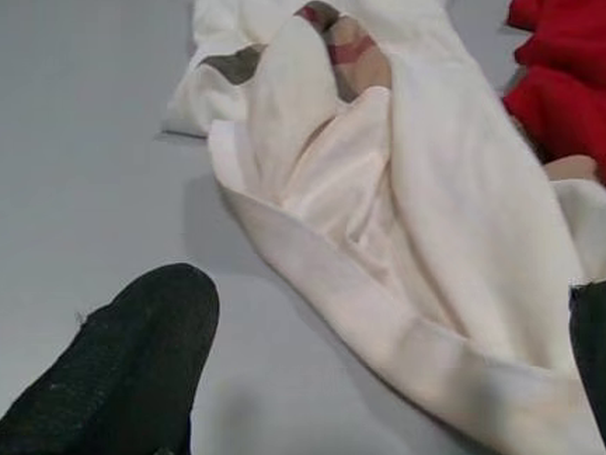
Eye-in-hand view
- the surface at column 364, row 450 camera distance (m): 0.196
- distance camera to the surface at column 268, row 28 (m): 0.459
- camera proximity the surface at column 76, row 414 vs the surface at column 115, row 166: surface at column 76, row 414
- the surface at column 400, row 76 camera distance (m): 0.334
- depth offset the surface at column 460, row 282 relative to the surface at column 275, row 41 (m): -0.116
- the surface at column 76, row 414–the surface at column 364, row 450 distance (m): 0.155
